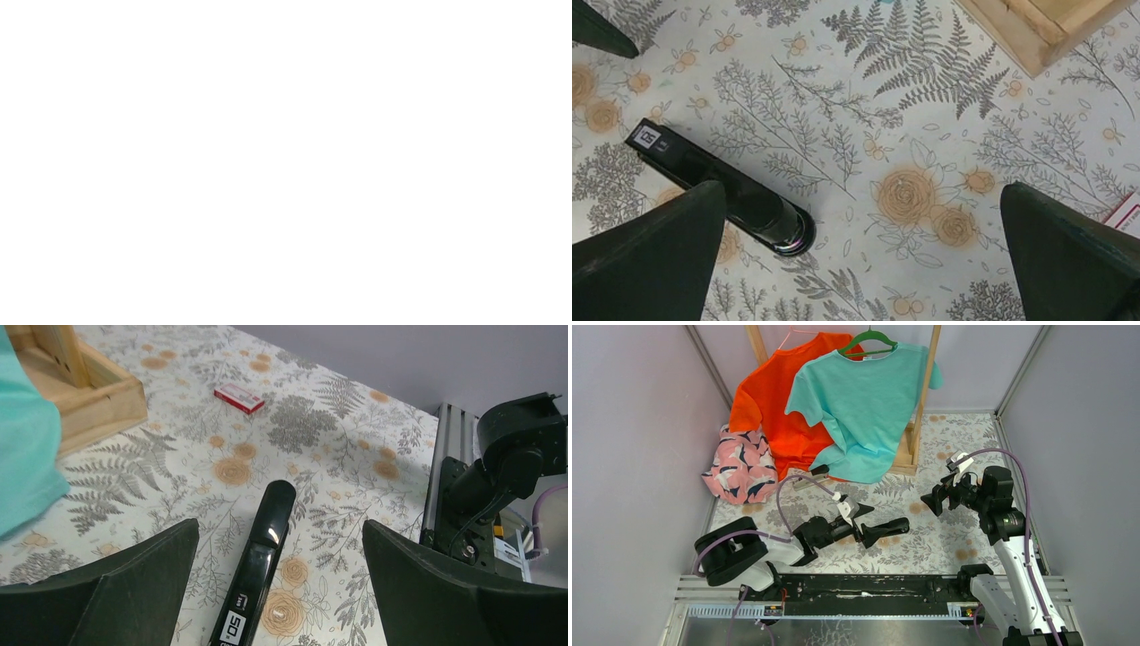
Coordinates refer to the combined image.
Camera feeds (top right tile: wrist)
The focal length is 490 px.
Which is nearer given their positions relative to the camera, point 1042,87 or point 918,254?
point 918,254

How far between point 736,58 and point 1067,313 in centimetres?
35.2

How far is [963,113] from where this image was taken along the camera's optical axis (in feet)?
1.24

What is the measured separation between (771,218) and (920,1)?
0.738 feet

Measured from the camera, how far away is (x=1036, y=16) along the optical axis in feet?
1.10

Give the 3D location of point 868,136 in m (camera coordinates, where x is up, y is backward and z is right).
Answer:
(0.018, -0.378, 0.010)

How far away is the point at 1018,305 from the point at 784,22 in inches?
11.25

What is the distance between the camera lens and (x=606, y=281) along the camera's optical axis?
0.275 ft

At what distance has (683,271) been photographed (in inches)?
4.63

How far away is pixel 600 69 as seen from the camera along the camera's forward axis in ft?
1.34

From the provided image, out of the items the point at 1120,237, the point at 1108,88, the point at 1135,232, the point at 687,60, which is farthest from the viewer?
the point at 687,60

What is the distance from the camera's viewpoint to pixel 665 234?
10.7 centimetres

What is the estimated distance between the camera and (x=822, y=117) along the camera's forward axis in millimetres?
385

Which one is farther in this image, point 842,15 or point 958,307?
point 842,15

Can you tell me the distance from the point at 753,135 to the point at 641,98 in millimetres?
101

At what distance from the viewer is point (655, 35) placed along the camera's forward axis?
1.354 feet

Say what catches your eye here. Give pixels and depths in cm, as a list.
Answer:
- stapler [744, 193]: 30.8 cm

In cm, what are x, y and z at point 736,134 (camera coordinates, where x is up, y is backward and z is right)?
(2.0, -38.6, -9.3)
